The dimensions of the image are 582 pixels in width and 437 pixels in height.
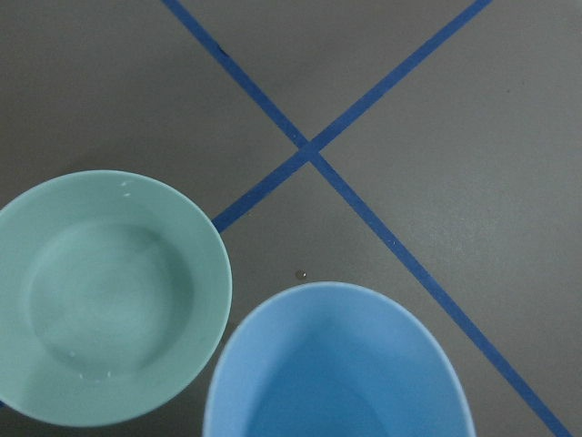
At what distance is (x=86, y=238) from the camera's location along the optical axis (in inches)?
8.94

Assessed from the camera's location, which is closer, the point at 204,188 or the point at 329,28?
the point at 204,188

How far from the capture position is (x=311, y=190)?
0.28 m

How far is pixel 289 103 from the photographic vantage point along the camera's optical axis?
285 millimetres

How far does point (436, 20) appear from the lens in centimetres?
33.7

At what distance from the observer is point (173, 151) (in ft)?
0.84

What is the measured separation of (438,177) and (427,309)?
97mm

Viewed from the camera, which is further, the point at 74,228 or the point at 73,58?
the point at 73,58

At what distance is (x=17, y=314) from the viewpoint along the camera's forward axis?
20.7 cm

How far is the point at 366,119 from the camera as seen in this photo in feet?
0.98

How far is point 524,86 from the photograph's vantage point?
0.35 metres

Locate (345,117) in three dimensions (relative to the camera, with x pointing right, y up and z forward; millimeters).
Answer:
(38, 70, 295)

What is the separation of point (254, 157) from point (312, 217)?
2.12 inches

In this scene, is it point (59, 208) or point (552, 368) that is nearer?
point (59, 208)

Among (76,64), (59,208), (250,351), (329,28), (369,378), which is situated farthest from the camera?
(329,28)

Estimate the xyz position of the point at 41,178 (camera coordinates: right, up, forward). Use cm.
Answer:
(-13.8, 2.1, 23.2)

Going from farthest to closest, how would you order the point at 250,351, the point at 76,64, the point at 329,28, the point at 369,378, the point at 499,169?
the point at 499,169 → the point at 329,28 → the point at 76,64 → the point at 369,378 → the point at 250,351

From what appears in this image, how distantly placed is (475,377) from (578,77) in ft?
0.93

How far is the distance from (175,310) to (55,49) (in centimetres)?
16.8

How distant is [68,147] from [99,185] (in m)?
0.04

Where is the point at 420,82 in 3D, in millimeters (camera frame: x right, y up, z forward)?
(99, 103, 321)

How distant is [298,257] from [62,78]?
0.578ft

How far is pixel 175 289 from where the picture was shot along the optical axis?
0.774 feet
